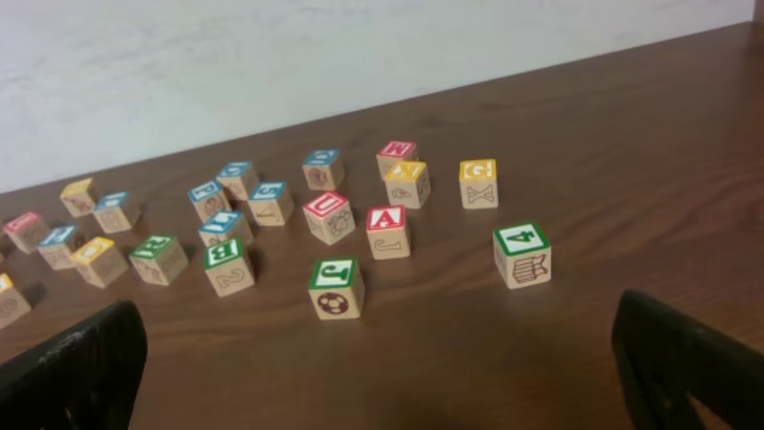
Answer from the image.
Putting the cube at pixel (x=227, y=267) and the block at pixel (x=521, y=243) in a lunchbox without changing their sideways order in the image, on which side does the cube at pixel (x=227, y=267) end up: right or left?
left
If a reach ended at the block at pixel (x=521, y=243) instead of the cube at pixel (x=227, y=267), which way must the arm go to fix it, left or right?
left
